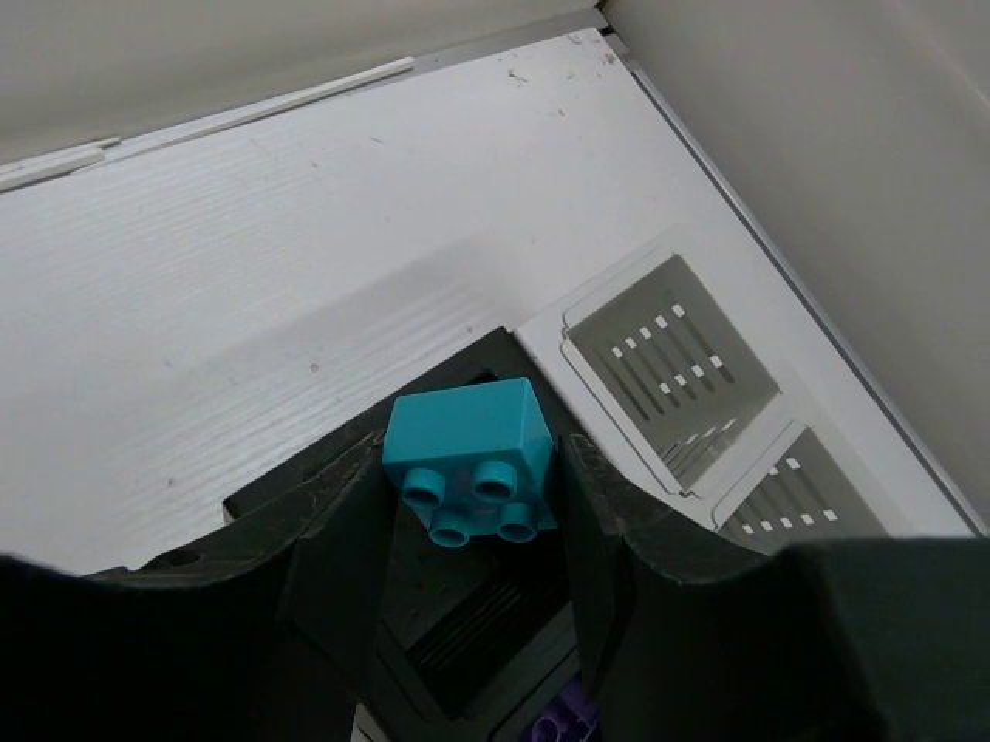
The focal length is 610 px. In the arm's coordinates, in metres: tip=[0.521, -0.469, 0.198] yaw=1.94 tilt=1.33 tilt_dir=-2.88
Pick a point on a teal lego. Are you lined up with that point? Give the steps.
Teal lego: pixel (469, 449)
Spot straight below the gripper: (475, 445)
Error right in the picture ≈ -0.010 m
Error up in the picture ≈ -0.008 m
Picture right, in the arm's axes = (cos(yaw), sin(yaw)) = (cos(1.94), sin(1.94)) = (-0.361, 0.933)
Picture up, in the arm's axes = (-sin(yaw), cos(yaw)) = (-0.933, -0.361)
Move = error right * picture right + error up * picture up = -0.010 * (-0.361, 0.933) + (-0.008) * (-0.933, -0.361) = (0.011, -0.006) m
New position = tip + move = (0.521, -0.469) + (0.011, -0.006) = (0.532, -0.475) m
Length of the move = sqrt(0.011^2 + (-0.006)^2) = 0.013 m
Lined up (within 0.02 m)? 0.013 < 0.02, so yes
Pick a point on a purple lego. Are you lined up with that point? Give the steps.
Purple lego: pixel (568, 719)
Spot straight below the gripper: (475, 445)
Error right in the picture ≈ 0.091 m
Error up in the picture ≈ -0.076 m
Picture right, in the arm's axes = (cos(yaw), sin(yaw)) = (cos(1.94), sin(1.94)) = (-0.361, 0.933)
Picture up, in the arm's axes = (-sin(yaw), cos(yaw)) = (-0.933, -0.361)
Move = error right * picture right + error up * picture up = 0.091 * (-0.361, 0.933) + (-0.076) * (-0.933, -0.361) = (0.038, 0.112) m
New position = tip + move = (0.521, -0.469) + (0.038, 0.112) = (0.559, -0.357) m
Length of the move = sqrt(0.038^2 + 0.112^2) = 0.118 m
Lined up (within 0.02 m)? 0.118 >= 0.02, so no
